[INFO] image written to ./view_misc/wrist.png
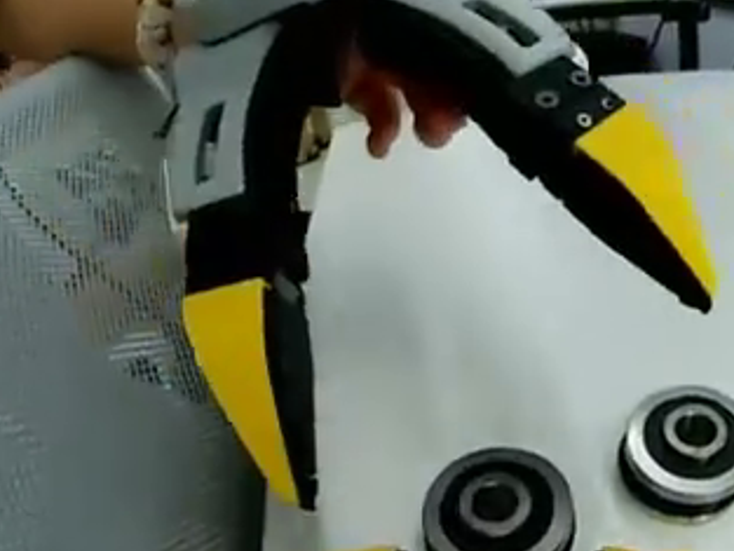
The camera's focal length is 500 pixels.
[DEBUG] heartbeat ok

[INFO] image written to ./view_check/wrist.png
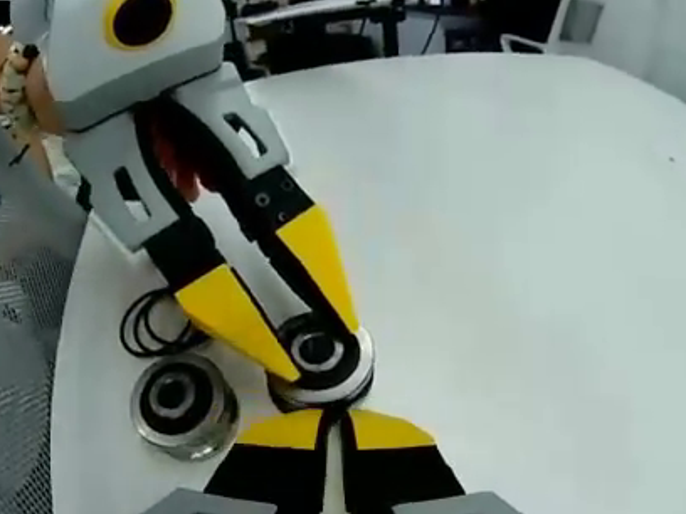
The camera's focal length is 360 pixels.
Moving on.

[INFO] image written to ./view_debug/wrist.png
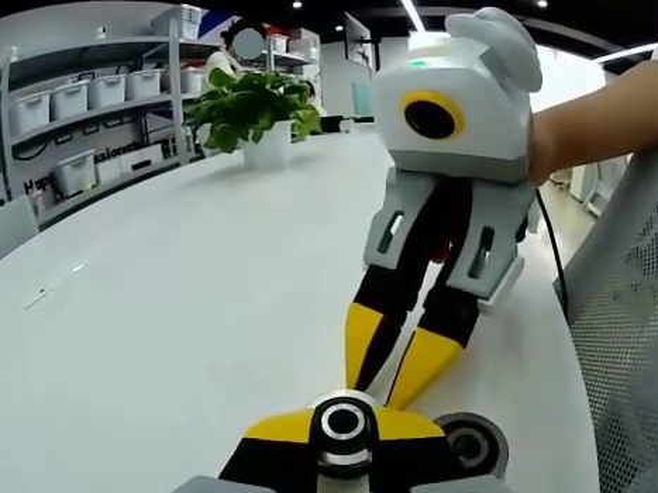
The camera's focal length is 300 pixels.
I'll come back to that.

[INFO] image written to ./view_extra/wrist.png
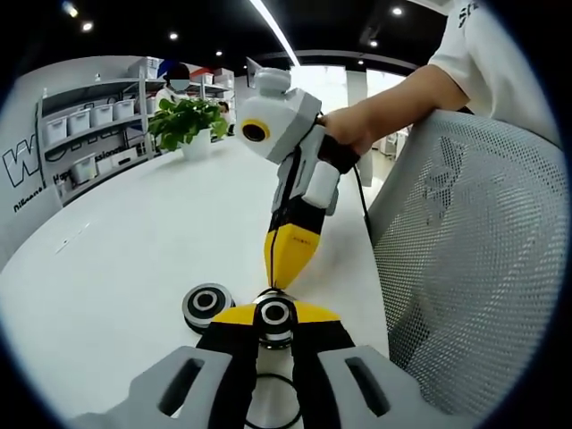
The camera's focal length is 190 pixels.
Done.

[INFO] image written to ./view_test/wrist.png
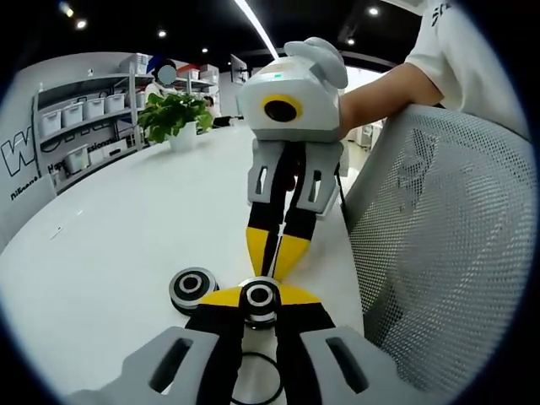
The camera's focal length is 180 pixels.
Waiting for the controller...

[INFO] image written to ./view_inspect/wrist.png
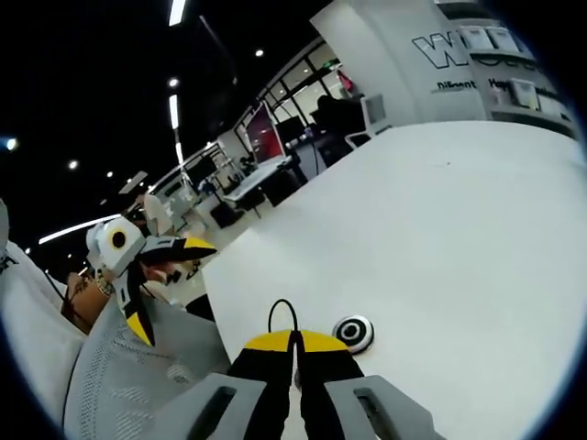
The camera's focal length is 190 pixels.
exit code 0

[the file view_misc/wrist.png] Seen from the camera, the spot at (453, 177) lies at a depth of 14 inches.
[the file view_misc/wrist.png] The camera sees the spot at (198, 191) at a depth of 5 inches.
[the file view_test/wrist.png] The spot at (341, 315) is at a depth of 4 inches.
